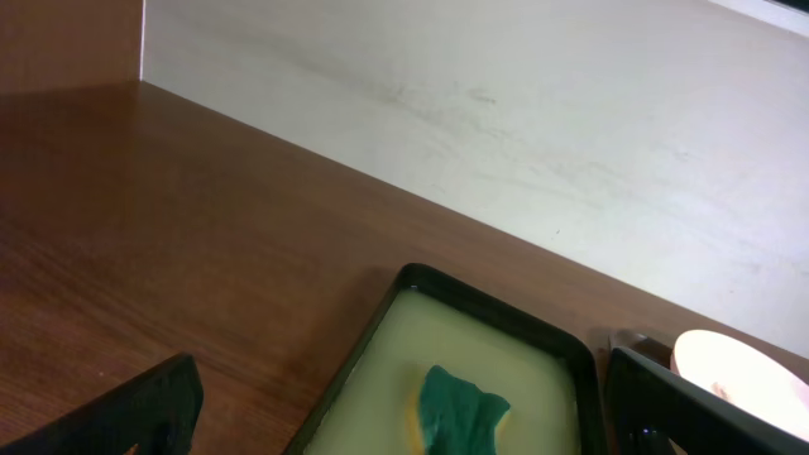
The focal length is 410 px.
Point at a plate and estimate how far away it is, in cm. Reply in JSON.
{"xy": [746, 373], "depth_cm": 45.9}
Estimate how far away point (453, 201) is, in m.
0.633
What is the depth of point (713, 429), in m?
0.063
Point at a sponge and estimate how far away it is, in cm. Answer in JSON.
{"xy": [456, 407], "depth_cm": 30.1}
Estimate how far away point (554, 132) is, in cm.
56.4
